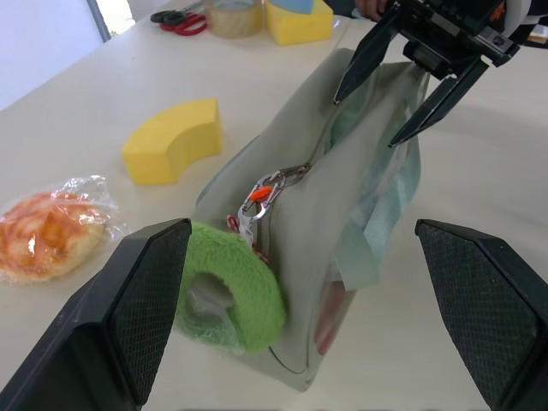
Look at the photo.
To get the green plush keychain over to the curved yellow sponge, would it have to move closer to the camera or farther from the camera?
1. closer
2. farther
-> 2
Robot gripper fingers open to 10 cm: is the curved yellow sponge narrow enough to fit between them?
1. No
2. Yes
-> 2
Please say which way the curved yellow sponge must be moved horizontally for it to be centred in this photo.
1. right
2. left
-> 1
